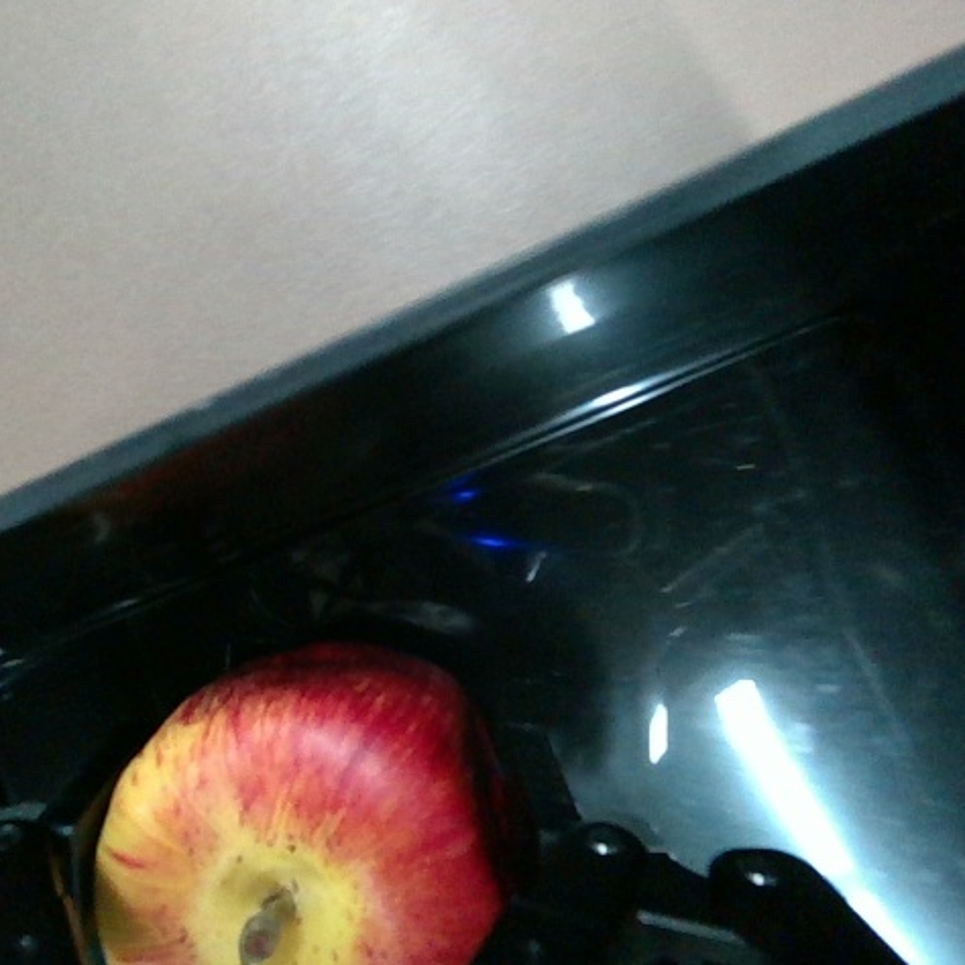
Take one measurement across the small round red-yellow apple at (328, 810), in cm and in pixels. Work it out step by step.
True size ~ 6.3 cm
Edges: (108, 810), (505, 810)
Size in pixels = 505 - 108 = 397 px
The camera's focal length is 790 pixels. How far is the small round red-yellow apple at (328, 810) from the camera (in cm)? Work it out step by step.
Distance from the camera = focal length * true size / size in pixels = 790 * 6.3 / 397 = 12.5 cm
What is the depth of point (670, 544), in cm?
16.6
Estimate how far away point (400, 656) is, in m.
0.143
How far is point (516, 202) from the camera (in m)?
0.174
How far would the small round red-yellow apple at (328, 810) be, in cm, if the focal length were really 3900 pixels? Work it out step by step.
Distance from the camera = focal length * true size / size in pixels = 3900 * 6.3 / 397 = 61.9 cm
